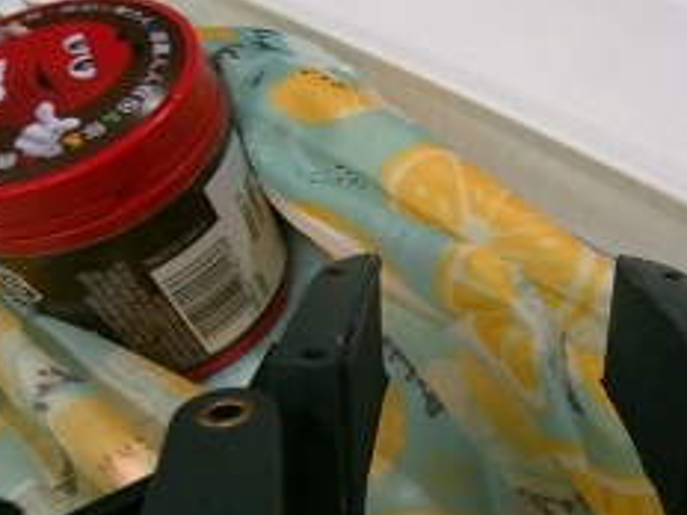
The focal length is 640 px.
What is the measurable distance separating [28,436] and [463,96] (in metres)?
0.12

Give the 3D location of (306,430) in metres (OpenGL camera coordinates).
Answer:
(-0.004, -0.021, -0.077)

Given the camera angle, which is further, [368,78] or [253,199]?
[368,78]

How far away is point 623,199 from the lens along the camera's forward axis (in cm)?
15.0

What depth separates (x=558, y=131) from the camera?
15.4 cm

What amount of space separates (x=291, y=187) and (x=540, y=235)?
5.8 cm

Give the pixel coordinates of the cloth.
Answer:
(481,371)

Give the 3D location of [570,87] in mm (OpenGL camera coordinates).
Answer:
(78, 59, -216)

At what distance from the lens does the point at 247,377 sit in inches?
6.80

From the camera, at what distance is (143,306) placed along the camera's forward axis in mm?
148

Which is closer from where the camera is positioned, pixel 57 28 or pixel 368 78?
pixel 57 28

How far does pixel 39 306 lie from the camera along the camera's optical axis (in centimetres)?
14.8

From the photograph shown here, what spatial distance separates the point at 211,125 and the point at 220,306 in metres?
0.04

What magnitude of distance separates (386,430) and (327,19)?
0.18m

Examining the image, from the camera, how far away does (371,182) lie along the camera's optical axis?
5.59 inches

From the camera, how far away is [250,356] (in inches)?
6.90

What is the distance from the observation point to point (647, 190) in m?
0.14

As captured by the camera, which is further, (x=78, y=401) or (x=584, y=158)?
(x=584, y=158)
